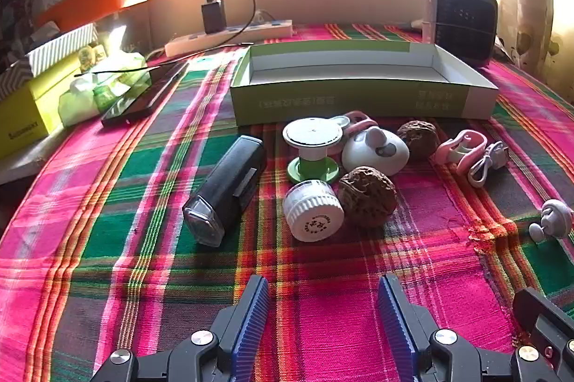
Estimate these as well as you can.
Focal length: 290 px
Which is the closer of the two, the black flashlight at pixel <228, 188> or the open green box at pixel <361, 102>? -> That would be the black flashlight.
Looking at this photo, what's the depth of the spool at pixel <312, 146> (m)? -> It's 0.149 m away.
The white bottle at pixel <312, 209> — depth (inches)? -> Estimated at 5.0 in.
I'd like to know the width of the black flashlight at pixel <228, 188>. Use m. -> 0.026 m
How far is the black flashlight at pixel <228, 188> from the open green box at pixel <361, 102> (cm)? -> 13.5 cm
